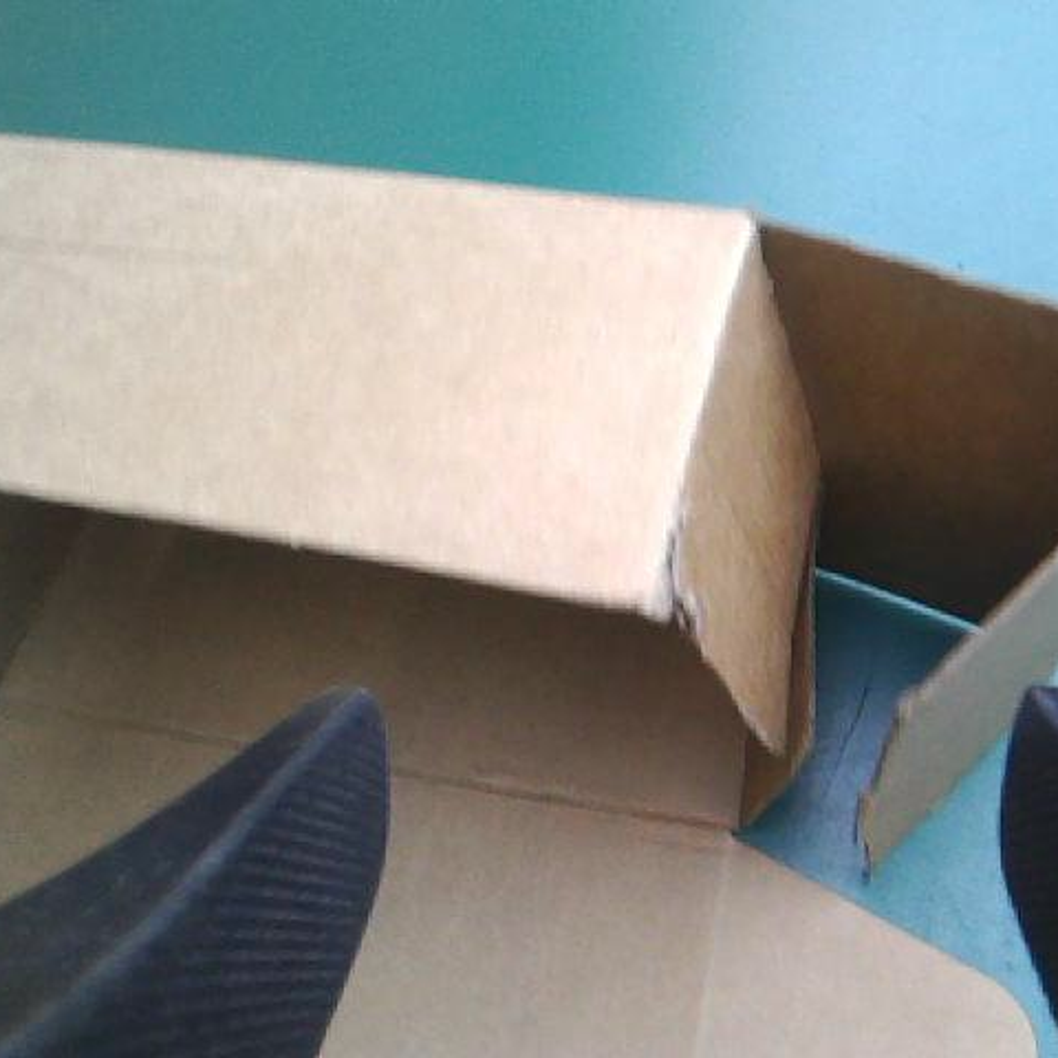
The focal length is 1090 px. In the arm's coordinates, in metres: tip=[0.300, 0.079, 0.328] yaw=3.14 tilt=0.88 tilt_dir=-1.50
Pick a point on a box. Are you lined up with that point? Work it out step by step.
Box: at (499, 457)
Going straight down, the gripper lands at: (741, 978)
Offset right in the image ≈ -0.044 m
Offset up in the image ≈ 0.078 m
Image right, in the arm's axes = (cos(yaw), sin(yaw)) = (cos(3.14), sin(3.14)) = (-1.000, 0.002)
Image up, in the arm's axes = (-sin(yaw), cos(yaw)) = (-0.002, -1.000)
Move = offset right × image right + offset up × image up = -0.044 × (-1.000, 0.002) + 0.078 × (-0.002, -1.000) = (0.044, -0.078) m
Target = tip + move = (0.300, 0.079) + (0.044, -0.078) = (0.344, 0.001) m
Distance to move = √(0.044² + (-0.078)²) = 0.090 m
Lined up (within 0.02 m)? 0.090 ≥ 0.02, so no
